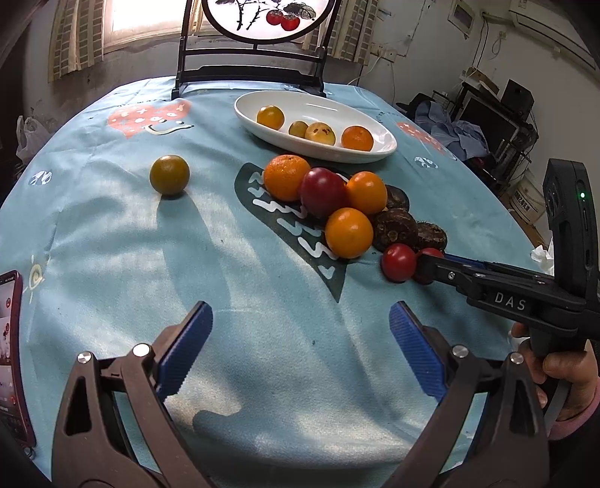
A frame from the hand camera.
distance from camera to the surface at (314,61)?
45.6 centimeters
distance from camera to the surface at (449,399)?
4.4 centimeters
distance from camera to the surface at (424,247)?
19.0 centimeters
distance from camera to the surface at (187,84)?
43.4 centimeters
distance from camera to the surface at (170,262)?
14.6 centimeters
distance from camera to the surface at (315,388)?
11.3 centimeters
